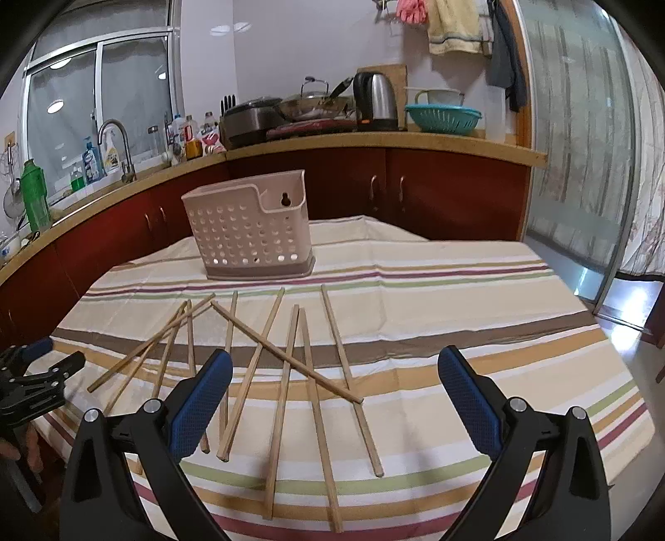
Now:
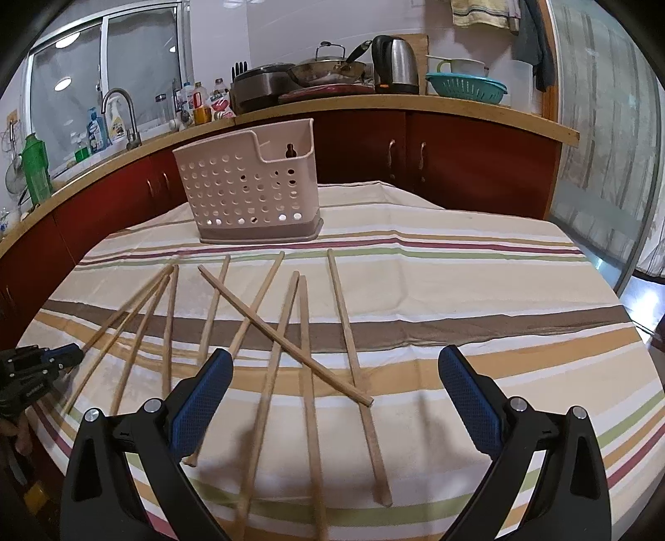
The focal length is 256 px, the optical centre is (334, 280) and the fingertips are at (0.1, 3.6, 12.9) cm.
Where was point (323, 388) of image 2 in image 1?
[325, 394]
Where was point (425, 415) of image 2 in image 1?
[404, 408]
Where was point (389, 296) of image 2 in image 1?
[372, 321]
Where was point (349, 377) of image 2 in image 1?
[344, 384]
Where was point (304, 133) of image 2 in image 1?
[297, 183]
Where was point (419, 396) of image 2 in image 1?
[399, 395]
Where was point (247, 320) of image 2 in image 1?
[259, 345]
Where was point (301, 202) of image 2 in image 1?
[296, 245]
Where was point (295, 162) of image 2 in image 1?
[291, 211]
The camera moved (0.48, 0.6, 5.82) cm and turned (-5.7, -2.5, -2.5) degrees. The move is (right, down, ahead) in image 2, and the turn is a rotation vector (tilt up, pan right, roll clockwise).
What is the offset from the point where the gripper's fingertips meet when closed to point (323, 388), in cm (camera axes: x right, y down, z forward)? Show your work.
In image 1: (325, 394)
Lens distortion: too large to triangulate
Depth by eye: about 16.2 cm
Right of the camera: about -0.7 cm
Down from the camera: about 7.3 cm
From the fingertips = (right, down, depth) - fingertips = (-0.7, 7.3, 16.2) - (0.1, 3.6, 12.9) = (-0.8, 3.7, 3.3) cm
Would the fingertips close on that exact spot? no
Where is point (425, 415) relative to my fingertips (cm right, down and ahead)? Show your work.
In image 1: (404, 408)
Lens distortion: significant, but it mostly cancels in the depth
Corrected for the turn = (404, 408) rotated by (5.7, 2.5, 2.5) degrees = (408, 382)
Shift in y = 382 - 415 = -33 px
Pixels from centre = 382 - 280 = 102 px
Depth = (focal length * move down - pixels from centre * move ahead) / shift = (256 * 0.6 - 102 * 5.82) / (-33) = (153.6 - 593.64) / (-33) = -440.04 / (-33) = 13.3 cm
Right of the camera: about 5.6 cm
Down from the camera: about 8.2 cm
From the fingertips = (right, down, depth) - fingertips = (5.6, 8.2, 13.3) - (0.1, 3.6, 12.9) = (5.5, 4.6, 0.4) cm
Would the fingertips close on that exact spot? no
